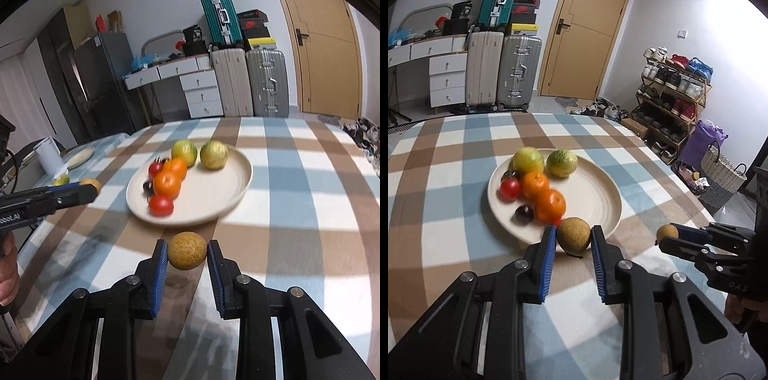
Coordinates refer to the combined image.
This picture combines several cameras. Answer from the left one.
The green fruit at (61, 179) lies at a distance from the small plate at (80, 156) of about 25.8 centimeters.
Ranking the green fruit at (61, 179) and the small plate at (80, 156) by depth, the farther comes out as the small plate.
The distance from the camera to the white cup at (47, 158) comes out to 84.2 centimeters.
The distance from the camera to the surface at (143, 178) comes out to 32.1 centimeters.
